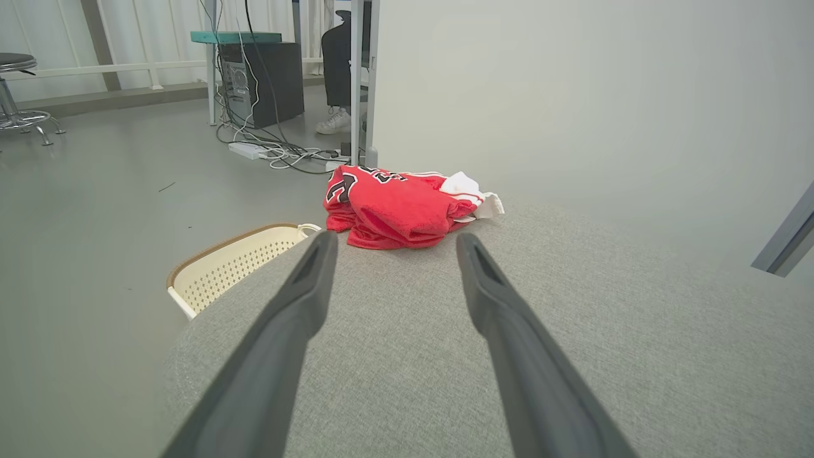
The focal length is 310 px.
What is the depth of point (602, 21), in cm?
58.4
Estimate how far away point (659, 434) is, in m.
0.191
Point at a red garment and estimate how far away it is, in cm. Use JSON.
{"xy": [397, 214], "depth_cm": 31.7}
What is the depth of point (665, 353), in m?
0.239
